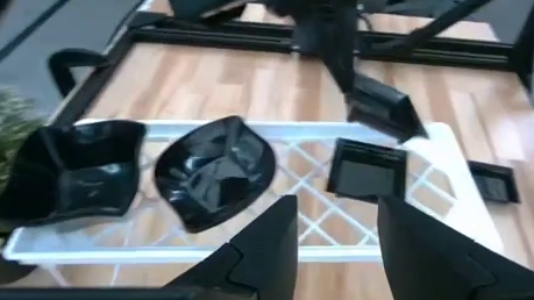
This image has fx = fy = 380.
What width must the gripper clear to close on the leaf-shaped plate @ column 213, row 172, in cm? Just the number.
8.9
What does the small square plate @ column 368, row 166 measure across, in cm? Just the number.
6.2
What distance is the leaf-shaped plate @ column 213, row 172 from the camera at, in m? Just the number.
0.282
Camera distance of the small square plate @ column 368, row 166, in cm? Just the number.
32.0
